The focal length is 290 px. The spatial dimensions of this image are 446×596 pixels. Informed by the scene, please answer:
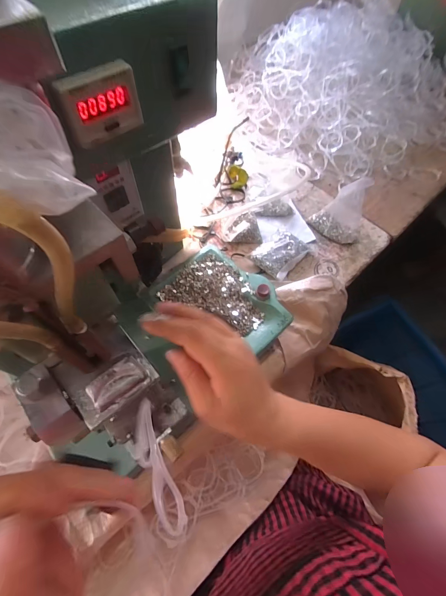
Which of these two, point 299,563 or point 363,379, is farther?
point 363,379

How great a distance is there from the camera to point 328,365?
2.878ft

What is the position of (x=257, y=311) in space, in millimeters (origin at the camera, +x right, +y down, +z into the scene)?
(55, 22, 471)

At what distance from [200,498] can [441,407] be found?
5.022 ft

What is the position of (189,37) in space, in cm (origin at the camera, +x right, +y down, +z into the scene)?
(-2.2, -17.4, 19.4)

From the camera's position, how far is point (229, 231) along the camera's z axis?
0.63 meters

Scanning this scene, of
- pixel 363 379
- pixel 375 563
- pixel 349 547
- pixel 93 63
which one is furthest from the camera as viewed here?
pixel 363 379

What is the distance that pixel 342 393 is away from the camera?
4.082 feet

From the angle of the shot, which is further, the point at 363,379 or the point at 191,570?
the point at 363,379

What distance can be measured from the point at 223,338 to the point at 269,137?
85.7 cm

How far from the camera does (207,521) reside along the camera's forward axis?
47.9 centimetres

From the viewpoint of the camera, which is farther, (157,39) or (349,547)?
(349,547)

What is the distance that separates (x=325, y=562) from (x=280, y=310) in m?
0.30

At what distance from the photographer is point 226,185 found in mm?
740

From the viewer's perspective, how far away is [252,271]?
1.977 ft

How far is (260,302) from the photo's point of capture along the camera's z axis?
47.2 centimetres

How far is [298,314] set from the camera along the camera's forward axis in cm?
54.9

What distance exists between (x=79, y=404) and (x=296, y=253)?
488 mm

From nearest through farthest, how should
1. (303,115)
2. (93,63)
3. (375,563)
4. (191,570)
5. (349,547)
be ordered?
(93,63) < (375,563) < (349,547) < (191,570) < (303,115)

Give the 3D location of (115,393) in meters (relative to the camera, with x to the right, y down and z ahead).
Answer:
(-0.101, 0.090, 0.273)

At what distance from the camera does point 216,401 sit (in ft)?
0.84

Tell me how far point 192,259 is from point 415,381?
5.891 feet

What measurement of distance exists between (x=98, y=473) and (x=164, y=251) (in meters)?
0.34
